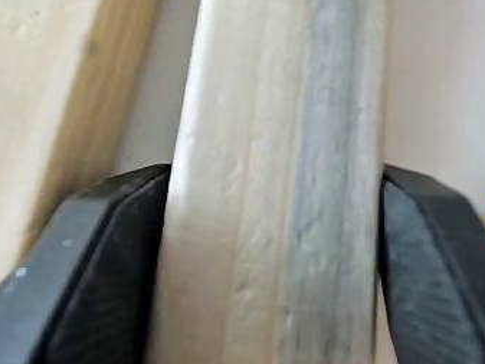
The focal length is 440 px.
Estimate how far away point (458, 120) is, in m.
0.098
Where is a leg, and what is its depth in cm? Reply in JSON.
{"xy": [282, 52], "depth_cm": 8.4}
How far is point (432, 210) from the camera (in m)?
0.071
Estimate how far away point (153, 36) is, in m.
0.105
